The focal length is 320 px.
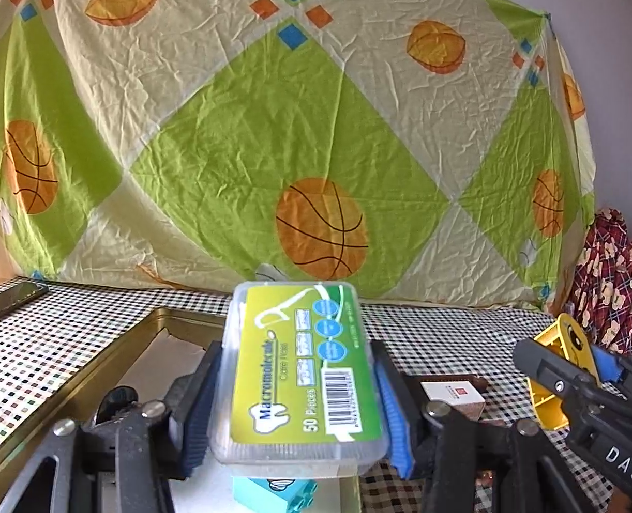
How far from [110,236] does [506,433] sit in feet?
1.742

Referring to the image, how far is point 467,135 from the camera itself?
513 millimetres

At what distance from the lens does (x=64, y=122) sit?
0.356 meters

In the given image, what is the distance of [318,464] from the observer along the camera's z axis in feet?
0.245

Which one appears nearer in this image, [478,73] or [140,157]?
[140,157]

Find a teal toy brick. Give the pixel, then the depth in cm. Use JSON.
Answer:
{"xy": [277, 496], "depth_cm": 13.1}

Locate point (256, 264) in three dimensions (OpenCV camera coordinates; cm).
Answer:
(-9.4, 1.3, 49.5)

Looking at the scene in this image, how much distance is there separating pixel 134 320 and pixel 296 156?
329 millimetres

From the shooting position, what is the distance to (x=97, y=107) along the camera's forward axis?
0.365m

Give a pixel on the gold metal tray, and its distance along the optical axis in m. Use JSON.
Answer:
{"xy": [109, 370], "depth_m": 0.212}

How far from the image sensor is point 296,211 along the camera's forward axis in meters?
0.473

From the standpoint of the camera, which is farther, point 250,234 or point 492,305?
point 492,305

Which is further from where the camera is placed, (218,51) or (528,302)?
(528,302)

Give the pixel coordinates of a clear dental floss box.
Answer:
(298, 375)

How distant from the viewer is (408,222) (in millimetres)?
520

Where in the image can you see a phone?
[5, 302]

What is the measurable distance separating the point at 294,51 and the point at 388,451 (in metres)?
0.507

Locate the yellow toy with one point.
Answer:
(569,344)

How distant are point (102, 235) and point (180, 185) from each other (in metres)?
0.158

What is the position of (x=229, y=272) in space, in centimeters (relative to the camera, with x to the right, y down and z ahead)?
(-14.0, 2.6, 49.8)

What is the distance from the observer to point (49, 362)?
0.228m

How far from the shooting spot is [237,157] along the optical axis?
436 mm

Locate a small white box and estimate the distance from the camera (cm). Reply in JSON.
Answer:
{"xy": [455, 393], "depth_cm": 26.6}
